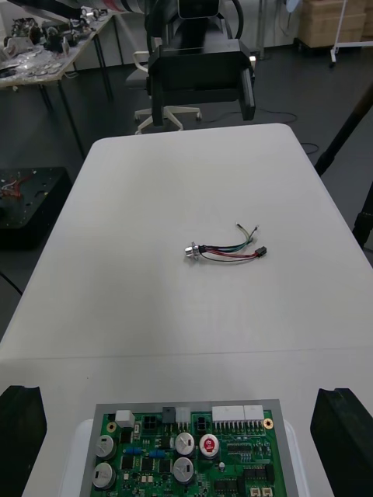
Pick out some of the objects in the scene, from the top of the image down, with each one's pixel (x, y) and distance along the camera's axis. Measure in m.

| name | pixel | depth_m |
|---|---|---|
| cardboard box | [315, 25] | 3.841 |
| cardboard box | [311, 39] | 3.939 |
| white metal stand | [335, 49] | 3.894 |
| white swivel chair | [141, 74] | 2.564 |
| wire harness with connector | [226, 254] | 0.663 |
| green circuit board | [247, 463] | 0.274 |
| white plastic tray | [74, 470] | 0.317 |

